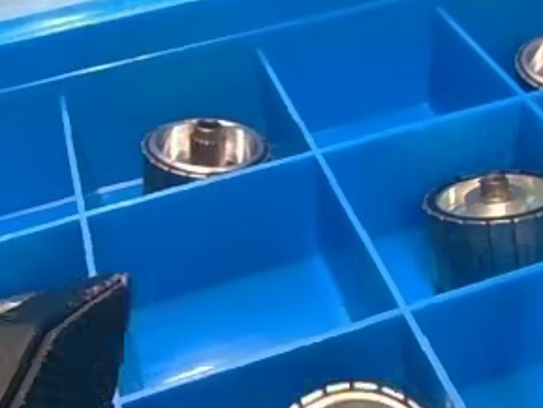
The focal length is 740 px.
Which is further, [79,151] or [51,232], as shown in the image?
[79,151]

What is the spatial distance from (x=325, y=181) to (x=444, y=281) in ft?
0.134

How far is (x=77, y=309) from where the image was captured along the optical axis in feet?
0.281

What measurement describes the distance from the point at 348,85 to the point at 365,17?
0.068 feet

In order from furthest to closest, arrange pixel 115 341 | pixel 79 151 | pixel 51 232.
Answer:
pixel 79 151
pixel 51 232
pixel 115 341

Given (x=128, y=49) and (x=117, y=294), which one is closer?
(x=117, y=294)

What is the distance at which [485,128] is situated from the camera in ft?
0.605

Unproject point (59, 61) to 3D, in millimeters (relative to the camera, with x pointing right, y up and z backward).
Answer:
(-53, 36, -186)

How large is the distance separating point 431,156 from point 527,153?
2.5 cm

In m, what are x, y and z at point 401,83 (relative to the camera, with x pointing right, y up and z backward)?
(0.038, 0.036, -0.219)

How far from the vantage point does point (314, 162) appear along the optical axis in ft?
0.579

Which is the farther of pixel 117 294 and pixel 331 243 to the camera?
pixel 331 243

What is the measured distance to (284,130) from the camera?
196 millimetres

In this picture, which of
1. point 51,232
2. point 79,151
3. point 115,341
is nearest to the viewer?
point 115,341

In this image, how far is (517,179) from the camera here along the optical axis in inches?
7.20

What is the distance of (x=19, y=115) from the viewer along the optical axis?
0.627 feet

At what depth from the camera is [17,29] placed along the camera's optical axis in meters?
0.183

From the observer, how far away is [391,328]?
0.475 feet

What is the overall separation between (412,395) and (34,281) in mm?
87

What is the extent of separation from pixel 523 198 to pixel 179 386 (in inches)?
3.78

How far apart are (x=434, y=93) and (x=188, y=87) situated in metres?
0.074

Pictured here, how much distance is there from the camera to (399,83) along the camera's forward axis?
0.718ft

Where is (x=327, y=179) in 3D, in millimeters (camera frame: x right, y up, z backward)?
(13, 6, -172)
